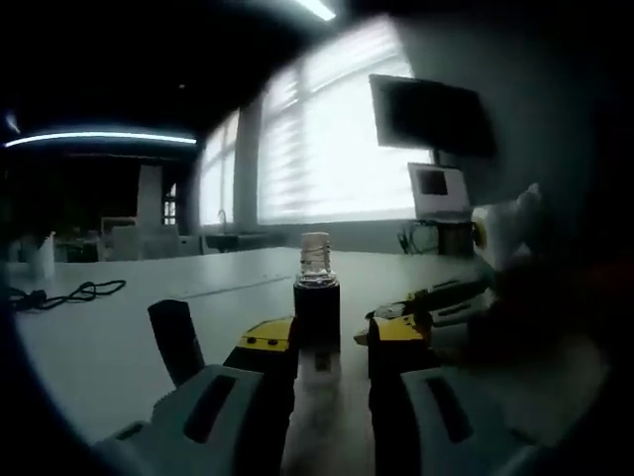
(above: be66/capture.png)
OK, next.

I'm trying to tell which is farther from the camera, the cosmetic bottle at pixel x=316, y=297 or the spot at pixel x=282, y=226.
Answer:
The spot at pixel x=282, y=226.
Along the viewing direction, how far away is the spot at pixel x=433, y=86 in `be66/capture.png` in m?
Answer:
0.72m.
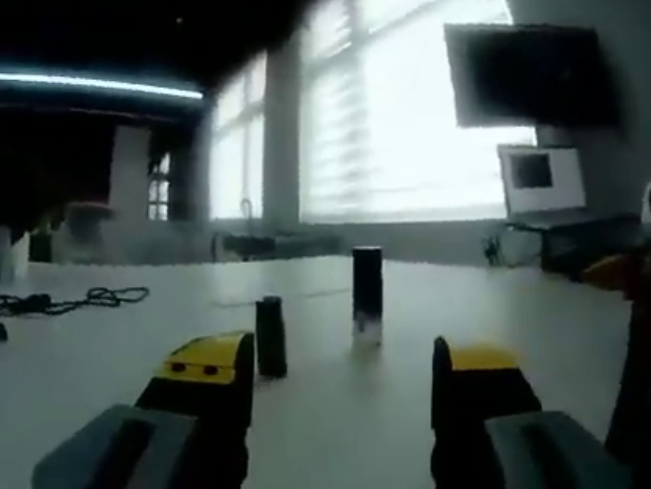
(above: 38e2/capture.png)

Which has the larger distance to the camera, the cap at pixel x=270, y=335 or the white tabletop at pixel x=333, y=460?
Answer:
The cap.
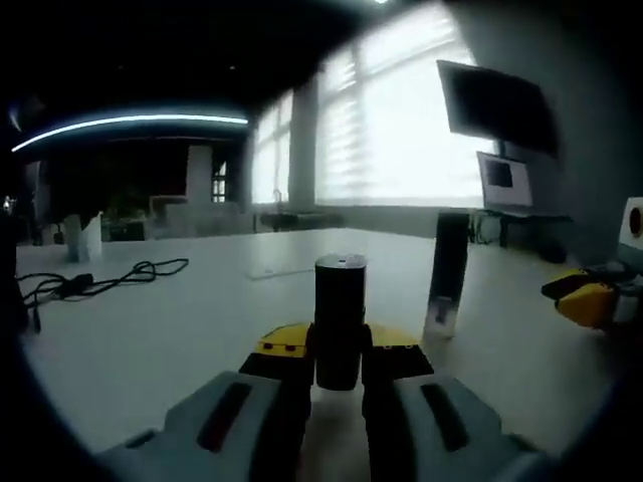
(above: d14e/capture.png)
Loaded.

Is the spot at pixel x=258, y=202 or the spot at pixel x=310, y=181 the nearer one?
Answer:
The spot at pixel x=310, y=181.
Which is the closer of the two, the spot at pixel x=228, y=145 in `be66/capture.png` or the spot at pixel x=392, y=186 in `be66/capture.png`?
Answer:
The spot at pixel x=392, y=186 in `be66/capture.png`.
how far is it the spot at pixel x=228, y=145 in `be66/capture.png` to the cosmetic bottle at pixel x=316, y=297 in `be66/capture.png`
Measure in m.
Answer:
3.10m.
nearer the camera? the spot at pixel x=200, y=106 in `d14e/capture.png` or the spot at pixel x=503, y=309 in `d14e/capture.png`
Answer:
The spot at pixel x=503, y=309 in `d14e/capture.png`.
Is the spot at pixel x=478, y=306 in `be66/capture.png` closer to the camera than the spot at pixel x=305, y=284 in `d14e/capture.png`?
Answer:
Yes.
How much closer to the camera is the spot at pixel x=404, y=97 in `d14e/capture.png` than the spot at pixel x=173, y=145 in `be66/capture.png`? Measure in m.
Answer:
1.64m.
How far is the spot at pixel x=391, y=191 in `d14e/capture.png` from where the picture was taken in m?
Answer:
1.48m.
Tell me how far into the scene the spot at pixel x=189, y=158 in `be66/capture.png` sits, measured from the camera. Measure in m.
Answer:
3.72m.
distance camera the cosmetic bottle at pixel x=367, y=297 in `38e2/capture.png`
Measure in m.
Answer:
0.39m.
